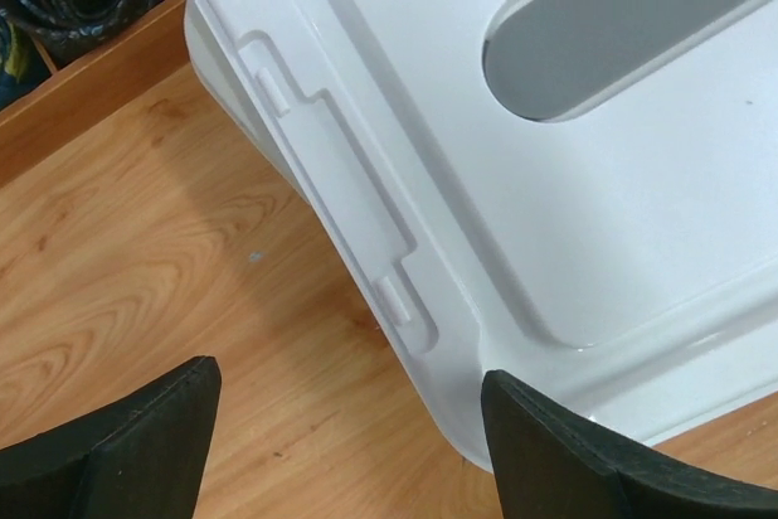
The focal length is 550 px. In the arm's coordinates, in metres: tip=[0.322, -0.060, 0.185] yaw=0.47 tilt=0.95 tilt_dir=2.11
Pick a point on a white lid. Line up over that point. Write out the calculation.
White lid: pixel (617, 251)
Where the gripper would land: (379, 361)
Gap right in the image ~ 0.074 m
Gap up in the image ~ 0.036 m
Image right, in the arm's axes = (cos(yaw), sin(yaw)) = (cos(0.47), sin(0.47)) = (0.892, 0.453)
Image up, in the arm's axes = (-sin(yaw), cos(yaw)) = (-0.453, 0.892)
Move = gap right * image right + gap up * image up = 0.074 * (0.892, 0.453) + 0.036 * (-0.453, 0.892) = (0.050, 0.066) m
New position = tip + move = (0.322, -0.060) + (0.050, 0.066) = (0.372, 0.006) m
Length of the move = sqrt(0.050**2 + 0.066**2) = 0.083 m
Lined up before moving (within 0.02 m)? 0.083 >= 0.02, so no
